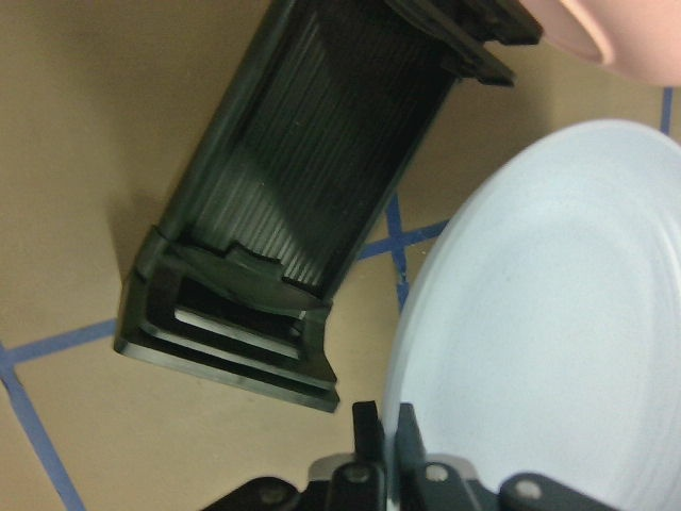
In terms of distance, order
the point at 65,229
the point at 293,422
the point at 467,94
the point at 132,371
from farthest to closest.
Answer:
the point at 293,422, the point at 467,94, the point at 132,371, the point at 65,229

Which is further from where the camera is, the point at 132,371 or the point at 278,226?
the point at 132,371

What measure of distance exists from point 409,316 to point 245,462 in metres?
0.28

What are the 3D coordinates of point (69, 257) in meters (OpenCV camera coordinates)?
(-0.154, 0.001, 0.274)

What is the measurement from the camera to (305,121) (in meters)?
0.28

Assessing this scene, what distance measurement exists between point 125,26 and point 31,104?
0.06 m

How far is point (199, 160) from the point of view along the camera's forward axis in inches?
9.89

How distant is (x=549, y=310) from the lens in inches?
8.08

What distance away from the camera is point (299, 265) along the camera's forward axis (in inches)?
11.83

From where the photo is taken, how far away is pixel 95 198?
0.879 ft

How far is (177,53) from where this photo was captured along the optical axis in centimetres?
26.0

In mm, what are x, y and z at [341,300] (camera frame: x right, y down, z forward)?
(-3, 33, 353)

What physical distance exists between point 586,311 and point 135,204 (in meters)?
0.24

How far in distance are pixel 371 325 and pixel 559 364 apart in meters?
0.17

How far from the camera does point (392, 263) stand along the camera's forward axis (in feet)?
1.17

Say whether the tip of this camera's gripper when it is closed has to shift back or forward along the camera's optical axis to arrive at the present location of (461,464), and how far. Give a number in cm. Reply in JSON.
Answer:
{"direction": "back", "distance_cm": 3.9}

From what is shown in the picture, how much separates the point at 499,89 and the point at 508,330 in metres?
0.21

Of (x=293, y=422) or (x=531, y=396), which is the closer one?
(x=531, y=396)

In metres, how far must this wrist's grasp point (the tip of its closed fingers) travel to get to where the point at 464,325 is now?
0.05

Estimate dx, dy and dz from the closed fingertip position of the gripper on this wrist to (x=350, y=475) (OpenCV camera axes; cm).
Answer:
(-1.1, -0.8, -4.8)

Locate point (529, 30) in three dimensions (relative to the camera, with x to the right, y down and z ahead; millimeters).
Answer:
(81, -99, 216)

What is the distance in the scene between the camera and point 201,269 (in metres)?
0.27

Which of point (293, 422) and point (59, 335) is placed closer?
point (59, 335)

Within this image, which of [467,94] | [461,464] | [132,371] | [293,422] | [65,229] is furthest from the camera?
[293,422]

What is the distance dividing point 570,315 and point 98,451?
0.30 meters

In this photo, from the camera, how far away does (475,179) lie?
0.36m

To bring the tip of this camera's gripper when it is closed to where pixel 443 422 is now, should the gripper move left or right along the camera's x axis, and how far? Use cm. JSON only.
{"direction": "right", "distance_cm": 2.5}
